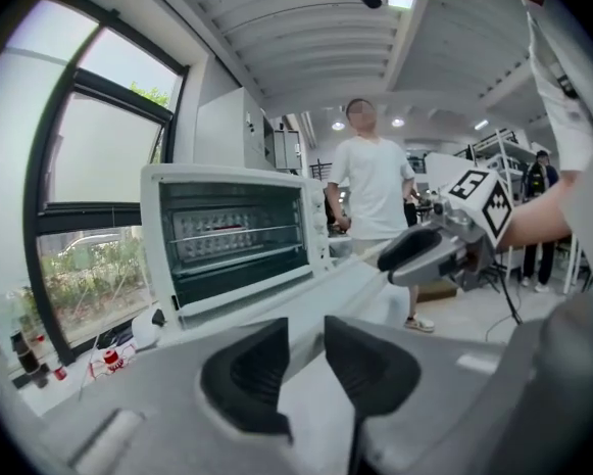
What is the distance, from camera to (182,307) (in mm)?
211

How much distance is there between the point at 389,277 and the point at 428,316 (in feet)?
4.589

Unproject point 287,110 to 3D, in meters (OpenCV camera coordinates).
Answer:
(-0.143, -1.830, 1.874)

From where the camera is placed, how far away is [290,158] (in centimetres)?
136.5

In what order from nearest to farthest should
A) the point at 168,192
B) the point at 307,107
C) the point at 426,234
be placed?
the point at 426,234
the point at 168,192
the point at 307,107

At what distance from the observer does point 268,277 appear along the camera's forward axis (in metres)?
0.354

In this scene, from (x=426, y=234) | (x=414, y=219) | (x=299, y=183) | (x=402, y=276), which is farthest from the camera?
(x=414, y=219)

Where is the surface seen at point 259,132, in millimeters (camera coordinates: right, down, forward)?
(-277, -787, 1016)

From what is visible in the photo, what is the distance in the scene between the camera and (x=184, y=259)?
1.268 feet

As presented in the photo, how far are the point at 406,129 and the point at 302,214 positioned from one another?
26.571ft

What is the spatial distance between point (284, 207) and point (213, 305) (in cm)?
32.4

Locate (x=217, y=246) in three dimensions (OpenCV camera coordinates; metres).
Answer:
(-0.257, 0.029, 0.473)

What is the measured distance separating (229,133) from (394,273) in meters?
1.095

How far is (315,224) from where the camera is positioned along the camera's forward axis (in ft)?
1.345

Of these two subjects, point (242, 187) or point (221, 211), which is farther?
point (221, 211)

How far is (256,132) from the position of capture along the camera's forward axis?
0.965 m

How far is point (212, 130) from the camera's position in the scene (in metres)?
0.845

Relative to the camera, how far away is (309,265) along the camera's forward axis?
0.410 meters

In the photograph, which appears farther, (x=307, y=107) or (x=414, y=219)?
(x=414, y=219)

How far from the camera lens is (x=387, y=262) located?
20.2 cm

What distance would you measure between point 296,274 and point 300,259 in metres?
0.055

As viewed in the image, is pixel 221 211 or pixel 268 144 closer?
pixel 221 211

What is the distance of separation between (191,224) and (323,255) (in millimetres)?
411
